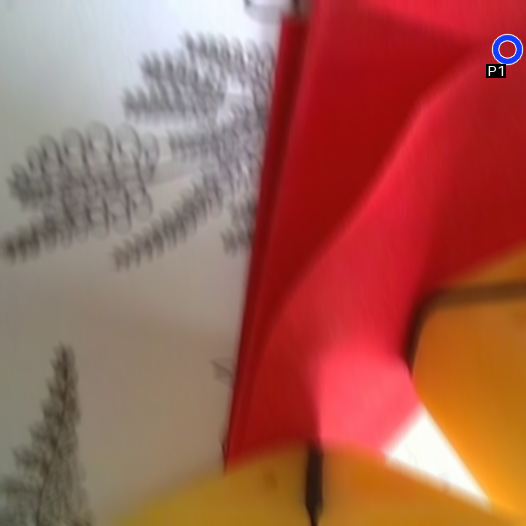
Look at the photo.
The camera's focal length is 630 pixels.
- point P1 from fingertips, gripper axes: 2.5 cm to the right, 5.9 cm up and 1.4 cm forward
